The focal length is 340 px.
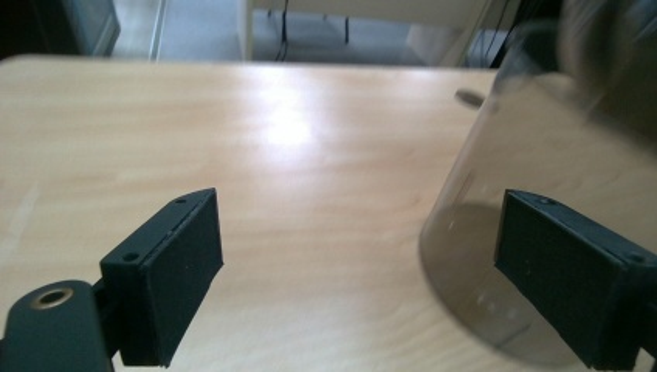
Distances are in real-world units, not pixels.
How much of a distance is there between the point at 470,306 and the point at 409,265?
1.98 inches

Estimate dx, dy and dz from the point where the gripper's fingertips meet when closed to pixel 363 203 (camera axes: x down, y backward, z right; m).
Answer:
(0.008, -0.176, 0.020)

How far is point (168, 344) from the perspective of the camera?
6.5 centimetres

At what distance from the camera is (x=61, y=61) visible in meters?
0.361

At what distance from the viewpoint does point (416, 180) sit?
323 millimetres

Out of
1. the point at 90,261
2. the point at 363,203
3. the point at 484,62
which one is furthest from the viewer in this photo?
the point at 484,62

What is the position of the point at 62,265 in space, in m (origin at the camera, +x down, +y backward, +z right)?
(0.049, -0.207, -0.165)

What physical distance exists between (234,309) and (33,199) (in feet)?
0.549

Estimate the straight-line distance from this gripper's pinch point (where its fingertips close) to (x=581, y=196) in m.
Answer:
0.108

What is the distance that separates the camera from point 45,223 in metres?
0.224

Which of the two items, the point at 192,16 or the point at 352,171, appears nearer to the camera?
the point at 352,171

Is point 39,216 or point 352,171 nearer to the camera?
point 39,216

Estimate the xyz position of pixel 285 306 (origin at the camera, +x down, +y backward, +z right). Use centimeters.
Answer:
(7.6, -21.4, -2.7)

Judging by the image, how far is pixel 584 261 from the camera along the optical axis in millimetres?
64

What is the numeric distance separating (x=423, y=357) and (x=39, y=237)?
257 mm

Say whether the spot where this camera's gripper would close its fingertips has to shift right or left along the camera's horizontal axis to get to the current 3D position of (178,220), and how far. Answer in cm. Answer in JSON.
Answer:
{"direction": "left", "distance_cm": 4.1}

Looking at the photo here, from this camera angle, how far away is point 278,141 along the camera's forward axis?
0.327 metres

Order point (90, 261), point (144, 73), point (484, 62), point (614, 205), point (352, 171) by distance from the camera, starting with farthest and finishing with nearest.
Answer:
point (484, 62) > point (144, 73) > point (352, 171) > point (90, 261) > point (614, 205)

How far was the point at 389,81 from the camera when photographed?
46.1 centimetres

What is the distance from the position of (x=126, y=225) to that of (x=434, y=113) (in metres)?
0.351

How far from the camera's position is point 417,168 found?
337 millimetres

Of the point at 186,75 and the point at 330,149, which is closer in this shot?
the point at 330,149

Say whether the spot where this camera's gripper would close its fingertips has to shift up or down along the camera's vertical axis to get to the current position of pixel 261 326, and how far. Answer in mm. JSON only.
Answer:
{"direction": "down", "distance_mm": 77}

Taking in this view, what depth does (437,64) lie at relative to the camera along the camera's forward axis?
2045mm

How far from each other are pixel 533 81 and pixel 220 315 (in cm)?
21.0

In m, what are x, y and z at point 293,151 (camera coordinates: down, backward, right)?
(-0.034, -0.322, -0.033)

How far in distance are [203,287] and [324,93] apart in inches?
13.96
